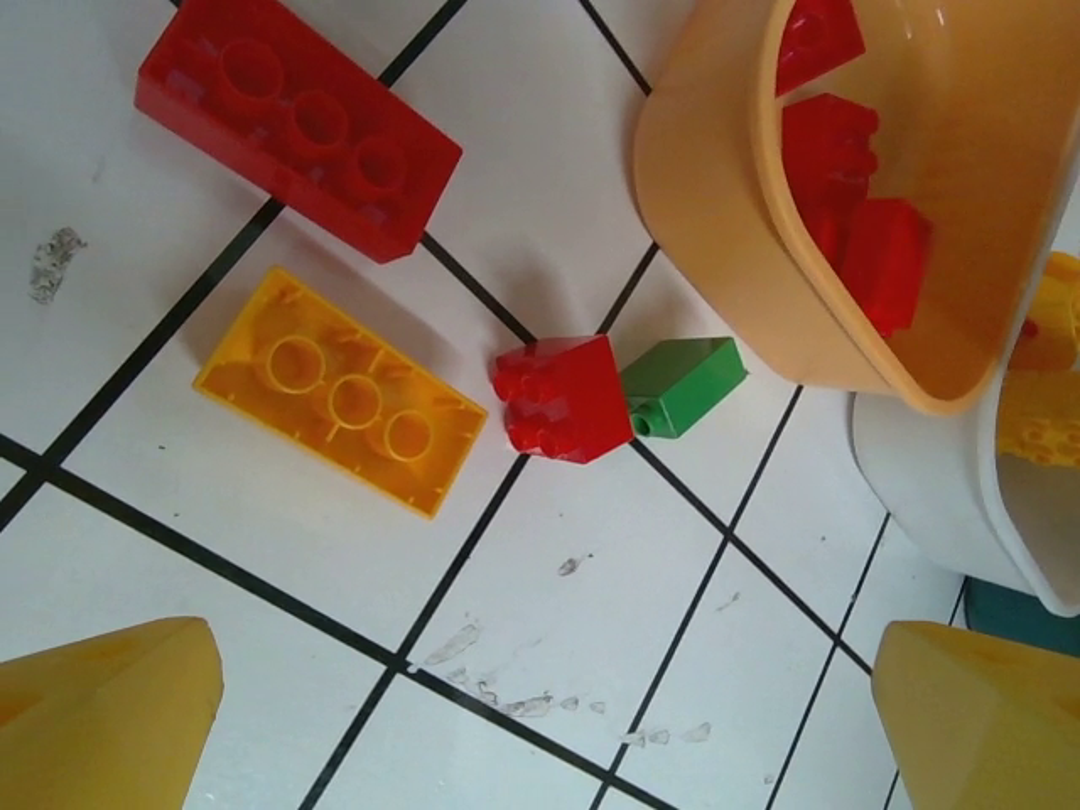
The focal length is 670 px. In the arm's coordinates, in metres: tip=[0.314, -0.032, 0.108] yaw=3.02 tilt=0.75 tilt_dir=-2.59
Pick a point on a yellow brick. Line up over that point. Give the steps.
Yellow brick: pixel (346, 388)
Where the gripper would land: (320, 533)
Error right in the image ~ 0.000 m
Error up in the image ~ 0.037 m
Image right, in the arm's axes = (cos(yaw), sin(yaw)) = (cos(3.02), sin(3.02)) = (-0.993, 0.121)
Image up, in the arm's axes = (-sin(yaw), cos(yaw)) = (-0.121, -0.993)
Move = error right * image right + error up * image up = 0.000 * (-0.993, 0.121) + 0.037 * (-0.121, -0.993) = (-0.004, -0.037) m
Target = tip + move = (0.314, -0.032) + (-0.004, -0.037) = (0.310, -0.069) m
Distance to move = sqrt((-0.004)**2 + (-0.037)**2) = 0.037 m
Lined up to begin with (within 0.02 m)? 0.037 >= 0.02, so no
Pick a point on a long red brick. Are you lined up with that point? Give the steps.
Long red brick: pixel (296, 118)
Where the gripper would land: (320, 533)
Error right in the image ~ -0.012 m
Error up in the image ~ 0.097 m
Image right, in the arm's axes = (cos(yaw), sin(yaw)) = (cos(3.02), sin(3.02)) = (-0.993, 0.121)
Image up, in the arm's axes = (-sin(yaw), cos(yaw)) = (-0.121, -0.993)
Move = error right * image right + error up * image up = -0.012 * (-0.993, 0.121) + 0.097 * (-0.121, -0.993) = (0.000, -0.098) m
Target = tip + move = (0.314, -0.032) + (0.000, -0.098) = (0.314, -0.130) m
Distance to move = sqrt(0.000**2 + (-0.098)**2) = 0.098 m
Lined up (within 0.02 m)? 0.098 >= 0.02, so no
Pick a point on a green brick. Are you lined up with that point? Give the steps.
Green brick: pixel (684, 385)
Where the gripper would land: (320, 533)
Error right in the image ~ 0.100 m
Error up in the image ~ 0.039 m
Image right, in the arm's axes = (cos(yaw), sin(yaw)) = (cos(3.02), sin(3.02)) = (-0.993, 0.121)
Image up, in the arm's axes = (-sin(yaw), cos(yaw)) = (-0.121, -0.993)
Move = error right * image right + error up * image up = 0.100 * (-0.993, 0.121) + 0.039 * (-0.121, -0.993) = (-0.104, -0.027) m
Target = tip + move = (0.314, -0.032) + (-0.104, -0.027) = (0.210, -0.059) m
Distance to move = sqrt((-0.104)**2 + (-0.027)**2) = 0.107 m
Lined up (within 0.02 m)? 0.107 >= 0.02, so no
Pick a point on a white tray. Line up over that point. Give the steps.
White tray: pixel (945, 490)
Where the gripper would land: (320, 533)
Error right in the image ~ 0.240 m
Error up in the image ~ -0.003 m
Image right, in the arm's axes = (cos(yaw), sin(yaw)) = (cos(3.02), sin(3.02)) = (-0.993, 0.121)
Image up, in the arm's axes = (-sin(yaw), cos(yaw)) = (-0.121, -0.993)
Move = error right * image right + error up * image up = 0.240 * (-0.993, 0.121) + (-0.003) * (-0.121, -0.993) = (-0.238, 0.032) m
Target = tip + move = (0.314, -0.032) + (-0.238, 0.032) = (0.076, 0.000) m
Distance to move = sqrt((-0.238)**2 + 0.032**2) = 0.240 m
Lined up to begin with (within 0.02 m)? 0.240 >= 0.02, so no
